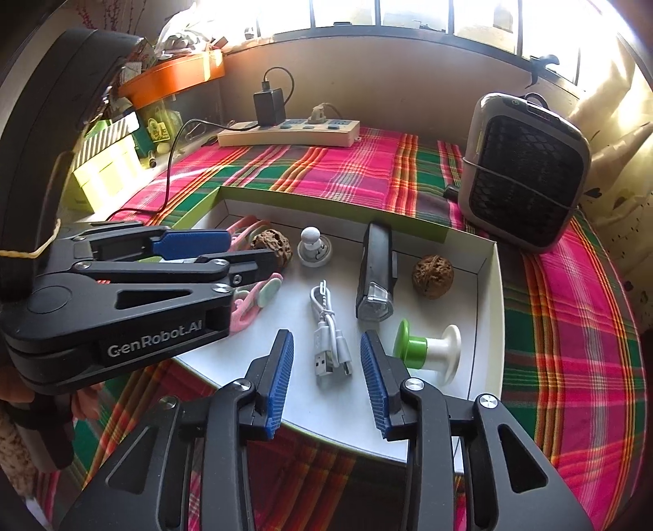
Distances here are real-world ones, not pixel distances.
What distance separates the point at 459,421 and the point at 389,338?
82 mm

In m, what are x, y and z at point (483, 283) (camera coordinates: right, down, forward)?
(0.111, 0.006, 0.150)

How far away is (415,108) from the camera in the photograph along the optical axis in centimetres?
38.3

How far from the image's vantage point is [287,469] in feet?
0.324

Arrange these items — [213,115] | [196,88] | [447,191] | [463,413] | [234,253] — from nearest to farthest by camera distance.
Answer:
[463,413]
[234,253]
[447,191]
[196,88]
[213,115]

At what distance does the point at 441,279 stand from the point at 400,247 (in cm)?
4.8

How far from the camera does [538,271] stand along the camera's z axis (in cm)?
17.0

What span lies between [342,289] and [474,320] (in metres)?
0.094

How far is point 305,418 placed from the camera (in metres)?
0.117

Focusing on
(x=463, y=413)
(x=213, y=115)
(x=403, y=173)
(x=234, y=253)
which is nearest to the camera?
(x=463, y=413)

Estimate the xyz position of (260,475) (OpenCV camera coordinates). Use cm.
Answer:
(-3.3, 10.4, 9.6)

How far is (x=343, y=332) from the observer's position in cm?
14.9

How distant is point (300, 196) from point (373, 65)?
0.393 metres

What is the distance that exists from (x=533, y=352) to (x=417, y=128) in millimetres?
444

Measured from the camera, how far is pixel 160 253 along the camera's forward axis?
0.411 feet

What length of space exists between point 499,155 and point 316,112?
30.6 centimetres

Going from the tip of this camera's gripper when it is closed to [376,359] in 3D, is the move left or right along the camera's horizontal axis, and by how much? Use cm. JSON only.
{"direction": "right", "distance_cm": 1.9}

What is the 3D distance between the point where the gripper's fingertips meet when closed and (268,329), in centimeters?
4.3

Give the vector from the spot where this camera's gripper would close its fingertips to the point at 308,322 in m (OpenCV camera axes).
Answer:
(-0.011, -0.006, 0.025)

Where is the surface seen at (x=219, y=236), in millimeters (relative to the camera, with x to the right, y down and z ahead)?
(-72, -25, 160)

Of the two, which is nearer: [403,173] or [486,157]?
[486,157]

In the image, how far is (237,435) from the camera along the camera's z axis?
5.6 cm

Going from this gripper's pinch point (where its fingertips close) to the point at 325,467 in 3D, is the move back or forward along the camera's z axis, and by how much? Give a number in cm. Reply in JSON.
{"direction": "back", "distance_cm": 3.0}

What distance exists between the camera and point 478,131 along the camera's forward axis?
15.3 cm

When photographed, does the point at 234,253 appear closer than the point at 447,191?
Yes

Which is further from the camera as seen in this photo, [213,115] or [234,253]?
[213,115]

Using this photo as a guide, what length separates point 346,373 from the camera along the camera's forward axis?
0.130 m
